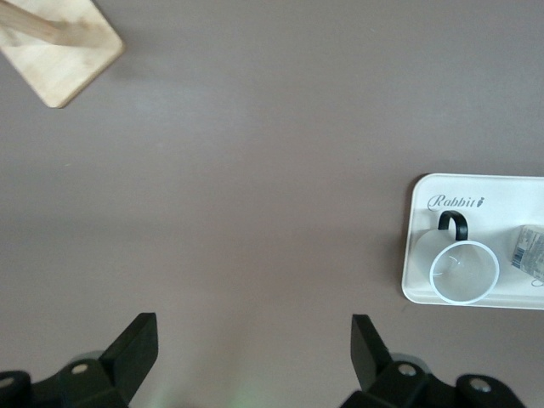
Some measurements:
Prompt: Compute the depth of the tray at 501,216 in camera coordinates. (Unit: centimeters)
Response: 52.7 cm or so.

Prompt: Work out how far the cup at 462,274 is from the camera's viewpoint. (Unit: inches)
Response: Looks like 20.9 in.

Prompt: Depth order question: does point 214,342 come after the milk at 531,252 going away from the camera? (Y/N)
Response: Y

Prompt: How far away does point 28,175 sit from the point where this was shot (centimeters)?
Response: It's about 55.9 cm away.

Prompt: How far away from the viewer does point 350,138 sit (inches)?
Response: It's 20.3 in away.

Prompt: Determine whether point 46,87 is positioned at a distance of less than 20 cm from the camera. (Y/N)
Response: N

